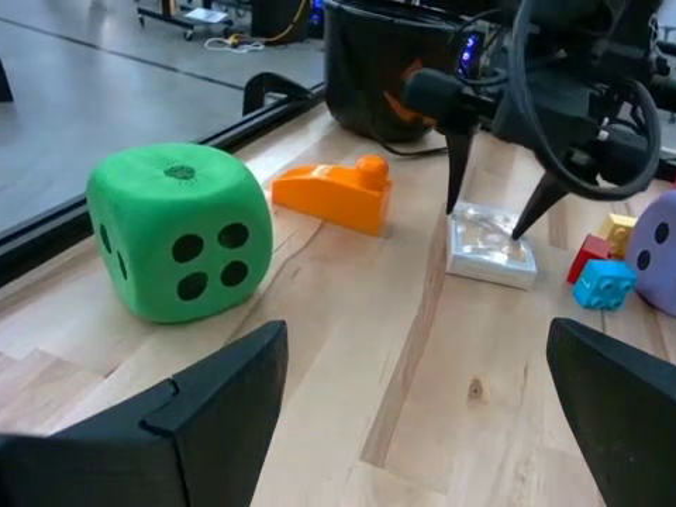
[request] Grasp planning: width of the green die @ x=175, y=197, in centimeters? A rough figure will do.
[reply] About 10 centimeters
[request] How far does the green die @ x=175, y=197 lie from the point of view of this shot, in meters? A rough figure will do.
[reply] About 0.22 meters
